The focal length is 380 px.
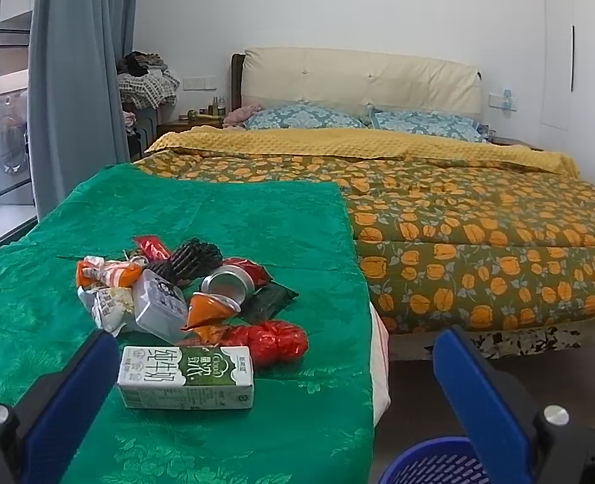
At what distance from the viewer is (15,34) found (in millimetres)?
1448

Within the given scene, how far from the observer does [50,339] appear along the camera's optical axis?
370 millimetres

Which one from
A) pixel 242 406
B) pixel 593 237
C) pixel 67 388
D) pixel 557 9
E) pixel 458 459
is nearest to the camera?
pixel 67 388

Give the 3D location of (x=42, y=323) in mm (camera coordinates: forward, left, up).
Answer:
(394, 319, -106)

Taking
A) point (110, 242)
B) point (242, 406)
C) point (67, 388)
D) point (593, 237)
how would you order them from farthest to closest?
point (593, 237), point (110, 242), point (242, 406), point (67, 388)

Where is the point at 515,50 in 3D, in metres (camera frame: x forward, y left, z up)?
(2.227, -1.653, 1.395)

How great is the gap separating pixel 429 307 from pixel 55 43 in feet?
6.535

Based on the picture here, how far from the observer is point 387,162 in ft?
4.273

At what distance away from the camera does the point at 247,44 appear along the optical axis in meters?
2.399

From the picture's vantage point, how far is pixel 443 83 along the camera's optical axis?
226.6 centimetres

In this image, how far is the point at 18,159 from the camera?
2021 millimetres

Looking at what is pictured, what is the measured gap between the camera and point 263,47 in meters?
2.338

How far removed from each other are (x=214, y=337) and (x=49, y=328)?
0.736 feet

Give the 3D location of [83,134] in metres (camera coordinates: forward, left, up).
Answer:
(1.755, 1.150, 0.576)

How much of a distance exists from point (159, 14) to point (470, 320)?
2.826 meters

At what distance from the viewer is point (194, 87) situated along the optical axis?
255.1cm

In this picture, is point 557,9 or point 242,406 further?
point 557,9

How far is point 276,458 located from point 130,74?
2.594m

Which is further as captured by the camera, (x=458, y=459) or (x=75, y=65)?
(x=75, y=65)

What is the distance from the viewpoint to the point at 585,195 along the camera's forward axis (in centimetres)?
103.4

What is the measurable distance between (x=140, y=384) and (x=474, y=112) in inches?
103.20

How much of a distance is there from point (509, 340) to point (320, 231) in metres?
0.543

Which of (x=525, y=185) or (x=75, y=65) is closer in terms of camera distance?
(x=525, y=185)
